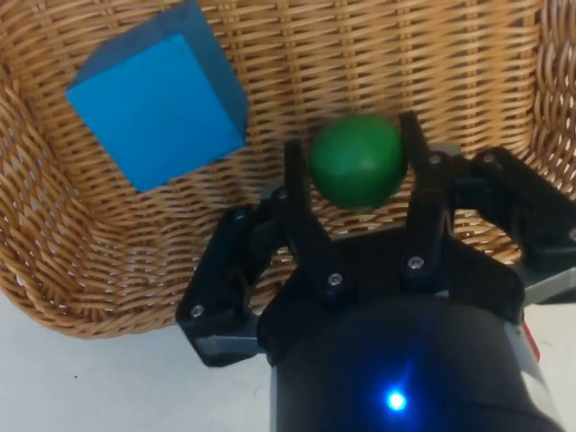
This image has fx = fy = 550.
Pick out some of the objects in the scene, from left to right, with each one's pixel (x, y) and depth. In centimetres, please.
1. brown wicker basket: [84, 254]; 29.4 cm
2. blue cube: [163, 96]; 20.2 cm

